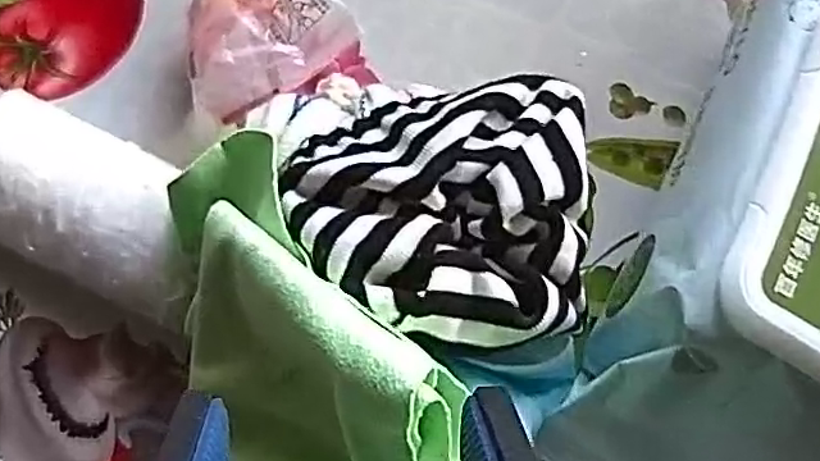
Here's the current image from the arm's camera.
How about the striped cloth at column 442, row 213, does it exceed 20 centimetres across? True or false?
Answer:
false
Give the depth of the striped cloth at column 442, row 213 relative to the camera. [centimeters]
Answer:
16.9 centimetres
